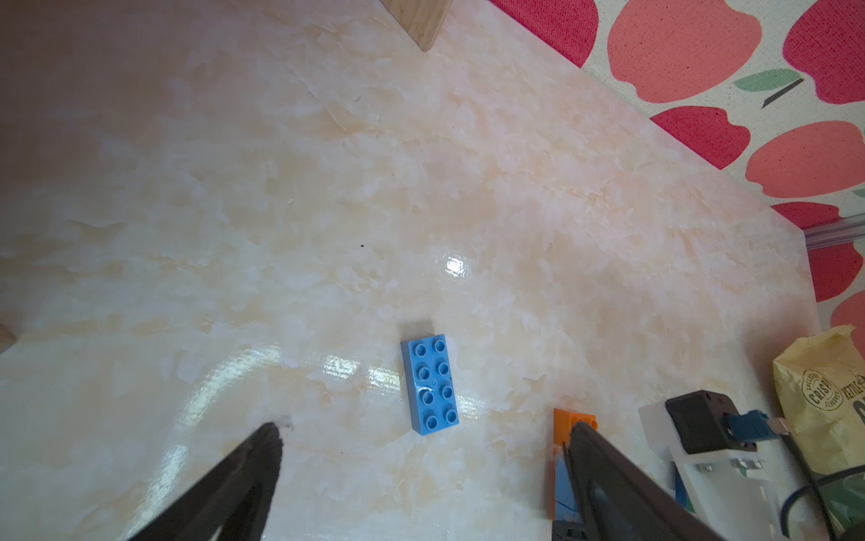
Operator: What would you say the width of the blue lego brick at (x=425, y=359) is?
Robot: That'd be about 0.034 metres.
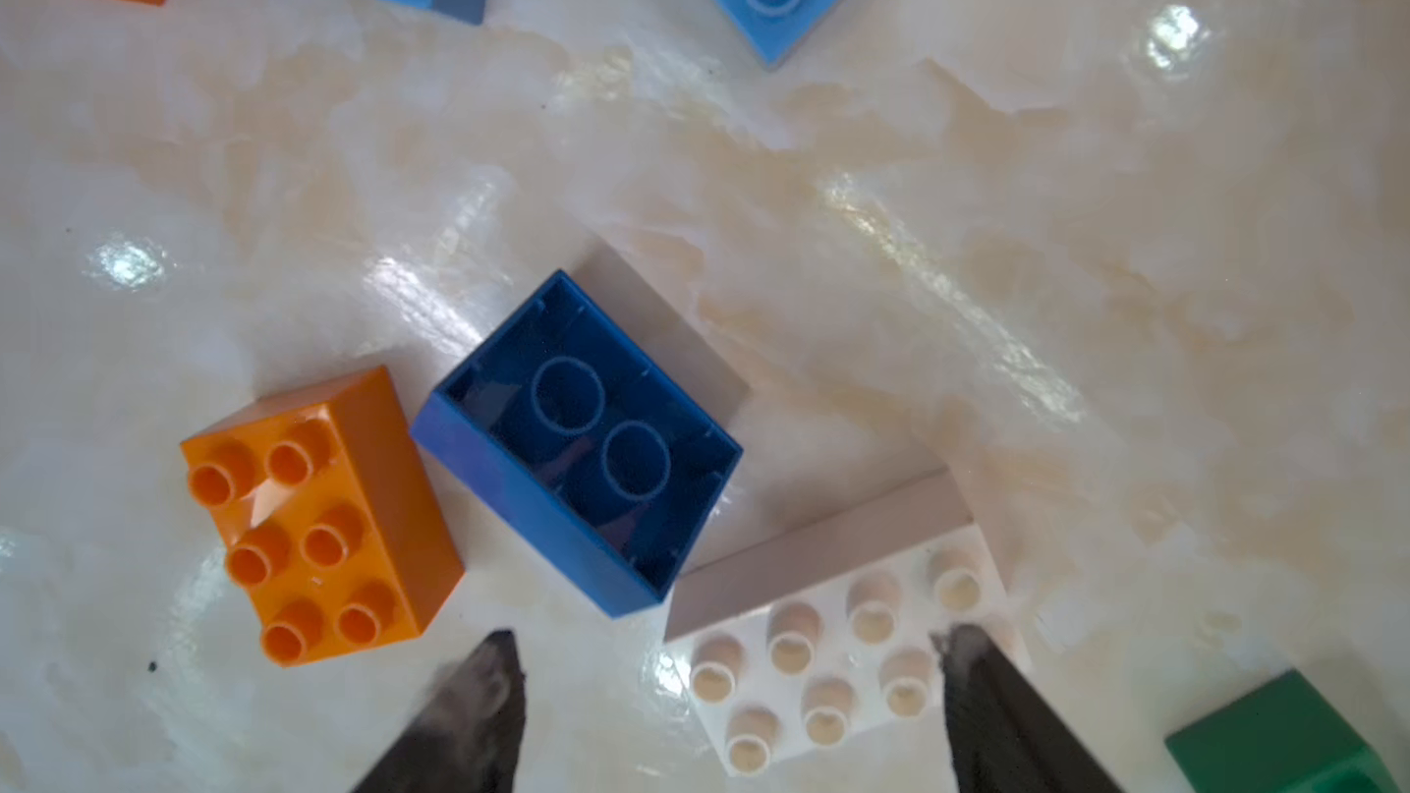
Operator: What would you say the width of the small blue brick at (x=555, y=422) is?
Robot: That'd be about 0.048 metres.
